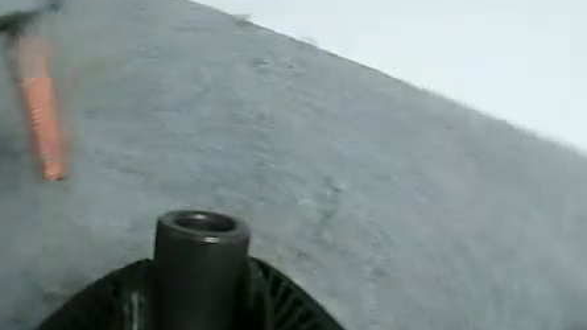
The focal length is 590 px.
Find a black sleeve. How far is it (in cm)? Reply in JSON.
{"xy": [195, 293], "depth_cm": 11.8}
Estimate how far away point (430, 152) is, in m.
0.399
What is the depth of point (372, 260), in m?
0.305
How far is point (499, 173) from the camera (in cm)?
39.3
